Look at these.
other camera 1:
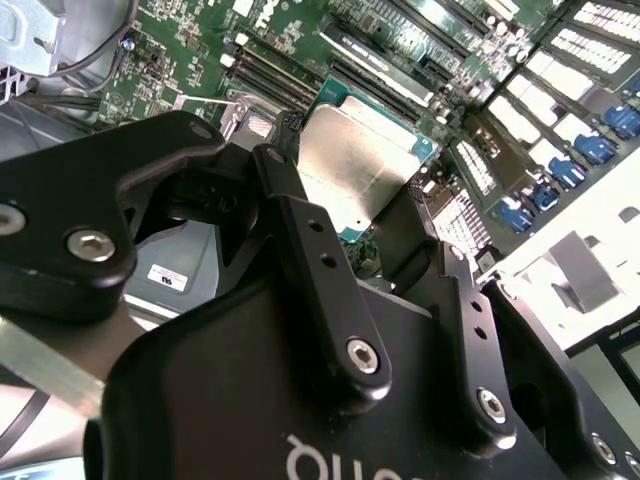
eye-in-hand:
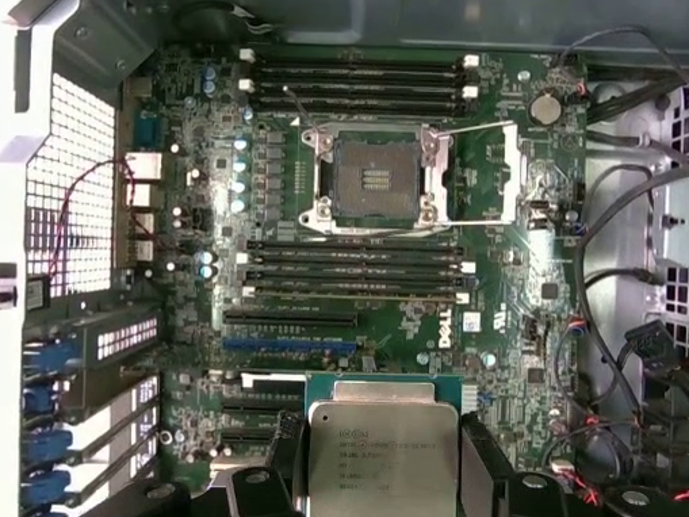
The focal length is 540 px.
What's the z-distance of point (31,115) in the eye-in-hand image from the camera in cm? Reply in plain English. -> 23.4 cm or so.
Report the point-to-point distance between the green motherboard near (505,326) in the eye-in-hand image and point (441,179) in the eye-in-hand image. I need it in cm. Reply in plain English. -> Estimated: 11.0 cm.
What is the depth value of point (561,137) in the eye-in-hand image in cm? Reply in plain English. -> Point (561,137) in the eye-in-hand image sits about 36.5 cm away.
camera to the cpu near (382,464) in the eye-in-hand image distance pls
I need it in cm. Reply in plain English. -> Somewhere near 15.1 cm.
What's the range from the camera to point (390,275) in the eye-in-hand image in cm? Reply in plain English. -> Around 36.5 cm.
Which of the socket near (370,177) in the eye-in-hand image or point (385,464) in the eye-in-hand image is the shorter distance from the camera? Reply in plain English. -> Point (385,464) in the eye-in-hand image sits closer.
